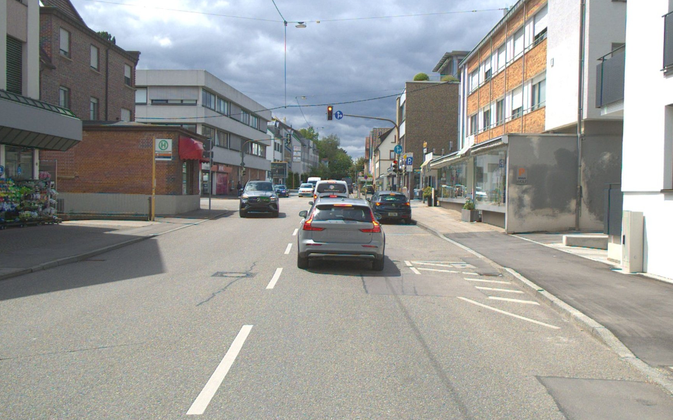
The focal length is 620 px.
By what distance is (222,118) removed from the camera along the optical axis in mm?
70312

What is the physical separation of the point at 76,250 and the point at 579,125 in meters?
16.8

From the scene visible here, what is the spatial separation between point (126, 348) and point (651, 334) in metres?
5.71

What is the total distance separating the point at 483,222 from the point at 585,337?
19901 mm

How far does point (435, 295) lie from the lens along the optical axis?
1007 cm

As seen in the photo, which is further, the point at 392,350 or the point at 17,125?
the point at 17,125

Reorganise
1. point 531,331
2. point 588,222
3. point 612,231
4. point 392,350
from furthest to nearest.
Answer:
point 588,222
point 612,231
point 531,331
point 392,350

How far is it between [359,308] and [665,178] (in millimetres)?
7069

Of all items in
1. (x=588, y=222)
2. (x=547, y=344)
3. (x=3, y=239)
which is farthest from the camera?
(x=588, y=222)

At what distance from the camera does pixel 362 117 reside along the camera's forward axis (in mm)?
43019

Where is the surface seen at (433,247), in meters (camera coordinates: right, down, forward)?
(2.94, 1.09, 18.77)

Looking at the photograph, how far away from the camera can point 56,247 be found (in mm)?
16352

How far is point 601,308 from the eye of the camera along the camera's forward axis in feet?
27.7

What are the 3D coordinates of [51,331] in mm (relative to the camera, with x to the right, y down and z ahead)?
(-3207, 1310, 7132)

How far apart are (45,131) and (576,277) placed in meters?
16.9

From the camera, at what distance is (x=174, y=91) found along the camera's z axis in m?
64.8

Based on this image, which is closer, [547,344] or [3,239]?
[547,344]

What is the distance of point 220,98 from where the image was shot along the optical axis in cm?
7135

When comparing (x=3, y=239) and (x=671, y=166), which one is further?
(x=3, y=239)

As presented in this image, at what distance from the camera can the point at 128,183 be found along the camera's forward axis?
31284mm

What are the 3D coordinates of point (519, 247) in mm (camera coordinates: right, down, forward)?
(5369, 1035, 18121)

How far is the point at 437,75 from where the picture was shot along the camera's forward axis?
61.7m

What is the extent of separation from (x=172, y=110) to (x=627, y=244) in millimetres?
57332
